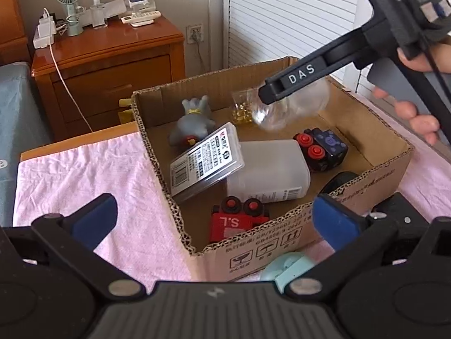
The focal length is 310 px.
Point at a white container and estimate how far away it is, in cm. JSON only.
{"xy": [275, 173], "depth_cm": 29.0}
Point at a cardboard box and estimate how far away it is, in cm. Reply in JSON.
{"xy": [378, 154], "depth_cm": 33.0}
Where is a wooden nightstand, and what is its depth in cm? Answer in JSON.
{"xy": [109, 62], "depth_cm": 86.3}
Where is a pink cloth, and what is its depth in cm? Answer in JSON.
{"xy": [143, 244], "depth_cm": 29.0}
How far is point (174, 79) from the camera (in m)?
1.010
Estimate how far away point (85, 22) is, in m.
0.991
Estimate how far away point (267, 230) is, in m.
0.218
